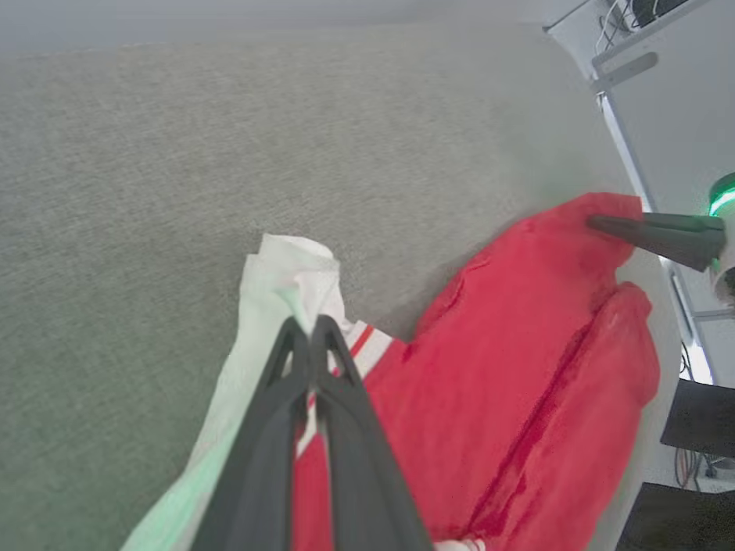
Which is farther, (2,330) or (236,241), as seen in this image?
(236,241)

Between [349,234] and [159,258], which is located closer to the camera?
[159,258]

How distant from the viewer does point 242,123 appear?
214 millimetres

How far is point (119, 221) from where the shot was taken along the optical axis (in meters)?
0.159

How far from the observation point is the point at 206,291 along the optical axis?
17.3 cm

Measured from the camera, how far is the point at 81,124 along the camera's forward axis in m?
0.162

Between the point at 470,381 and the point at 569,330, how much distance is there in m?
0.128

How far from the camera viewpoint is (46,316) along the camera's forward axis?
0.129m

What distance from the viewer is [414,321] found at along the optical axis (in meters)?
0.251

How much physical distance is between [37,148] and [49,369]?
9.7 cm

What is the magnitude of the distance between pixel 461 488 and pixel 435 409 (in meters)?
0.046

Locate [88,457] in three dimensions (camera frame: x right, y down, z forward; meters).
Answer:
(-0.102, 0.067, 0.124)

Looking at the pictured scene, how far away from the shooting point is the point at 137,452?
0.441 ft

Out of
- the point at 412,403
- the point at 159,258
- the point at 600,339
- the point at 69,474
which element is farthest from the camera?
the point at 600,339

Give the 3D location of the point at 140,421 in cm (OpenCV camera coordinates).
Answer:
(-8.9, 5.8, 13.8)

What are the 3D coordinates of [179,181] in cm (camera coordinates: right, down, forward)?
(-9.4, -4.8, 18.3)

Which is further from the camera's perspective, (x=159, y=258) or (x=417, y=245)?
(x=417, y=245)

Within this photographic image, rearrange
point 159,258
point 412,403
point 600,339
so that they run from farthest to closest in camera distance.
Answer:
1. point 600,339
2. point 412,403
3. point 159,258

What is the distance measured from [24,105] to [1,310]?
0.301 ft

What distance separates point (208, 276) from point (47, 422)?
0.086 meters

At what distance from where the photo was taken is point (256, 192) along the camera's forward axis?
209mm

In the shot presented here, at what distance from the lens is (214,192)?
0.193 m

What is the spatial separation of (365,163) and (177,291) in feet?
0.491
